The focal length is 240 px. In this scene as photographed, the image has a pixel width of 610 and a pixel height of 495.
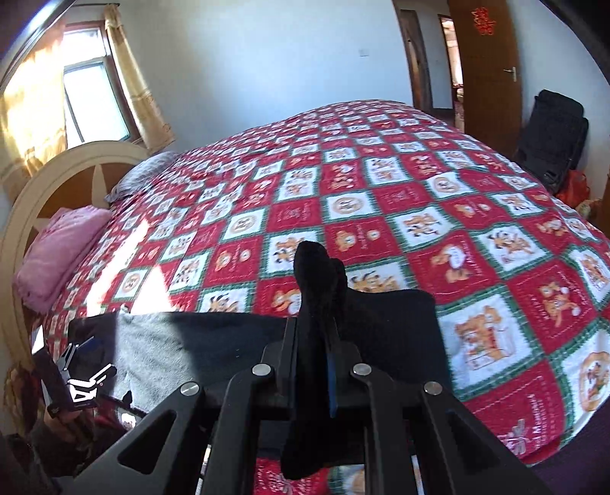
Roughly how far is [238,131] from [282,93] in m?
0.595

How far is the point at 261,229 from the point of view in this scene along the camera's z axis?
389 mm

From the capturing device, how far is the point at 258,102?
6.145 feet

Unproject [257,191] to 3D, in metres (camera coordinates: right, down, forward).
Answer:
(-0.115, -0.163, 0.514)

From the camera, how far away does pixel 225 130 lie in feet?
6.724

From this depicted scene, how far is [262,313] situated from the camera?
26.7 centimetres

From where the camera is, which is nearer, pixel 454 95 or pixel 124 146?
pixel 124 146

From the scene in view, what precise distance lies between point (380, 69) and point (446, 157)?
6.614ft

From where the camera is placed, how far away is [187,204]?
60.6 centimetres

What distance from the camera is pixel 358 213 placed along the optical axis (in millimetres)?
361

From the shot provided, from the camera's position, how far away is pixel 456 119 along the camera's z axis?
107.84 inches

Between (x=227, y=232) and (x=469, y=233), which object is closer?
(x=469, y=233)

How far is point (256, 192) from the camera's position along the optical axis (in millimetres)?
508

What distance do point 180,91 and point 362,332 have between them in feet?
8.862

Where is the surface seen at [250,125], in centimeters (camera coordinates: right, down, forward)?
(-58.0, -139.3, 203.5)

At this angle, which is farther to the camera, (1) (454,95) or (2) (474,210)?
(1) (454,95)

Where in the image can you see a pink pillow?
[60,251]

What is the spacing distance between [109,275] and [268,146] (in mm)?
681
